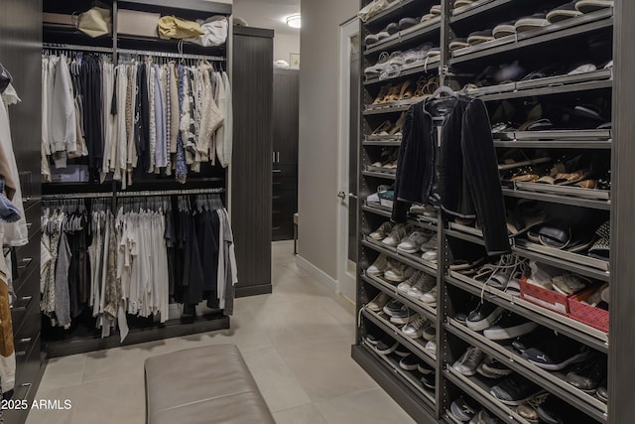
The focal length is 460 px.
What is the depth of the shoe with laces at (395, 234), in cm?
277.0
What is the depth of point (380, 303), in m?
2.932
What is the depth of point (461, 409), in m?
2.182
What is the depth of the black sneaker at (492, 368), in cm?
204.9
